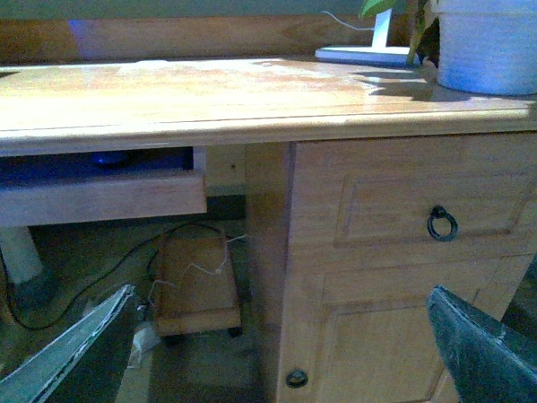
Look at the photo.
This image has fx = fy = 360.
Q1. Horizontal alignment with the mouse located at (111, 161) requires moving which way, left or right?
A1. left

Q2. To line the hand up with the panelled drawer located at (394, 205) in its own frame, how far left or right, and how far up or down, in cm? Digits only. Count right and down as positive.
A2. (17.5, 14.3)

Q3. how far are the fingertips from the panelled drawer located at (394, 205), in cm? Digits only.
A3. 39.8

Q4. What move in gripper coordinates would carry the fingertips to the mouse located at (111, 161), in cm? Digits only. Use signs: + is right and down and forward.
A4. (-16.2, 7.1, 29.5)

